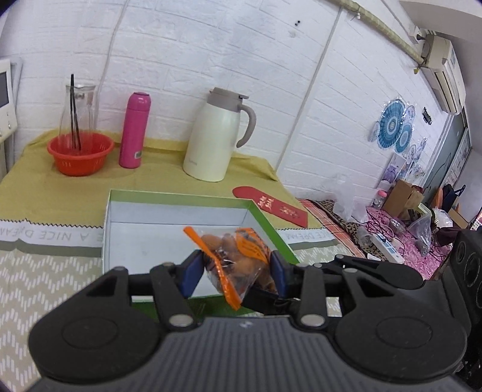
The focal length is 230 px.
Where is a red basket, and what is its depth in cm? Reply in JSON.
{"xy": [71, 165], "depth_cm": 37.8}
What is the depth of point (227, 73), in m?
0.590
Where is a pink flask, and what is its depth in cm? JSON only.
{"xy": [139, 101], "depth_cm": 46.0}
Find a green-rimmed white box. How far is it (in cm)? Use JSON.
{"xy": [144, 236], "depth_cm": 35.3}
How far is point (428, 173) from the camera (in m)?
1.680
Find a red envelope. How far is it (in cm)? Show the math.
Position in the image: (268, 203)
Opposite edges: (234, 188), (307, 221)
Apparent size = √((307 − 234)² + (221 − 188)²) = 80 px
Real size ≈ 22.7 cm
Distance = focal length × real size / apparent size = 230 × 22.7 / 80 = 65.3 cm
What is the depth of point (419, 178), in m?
1.627
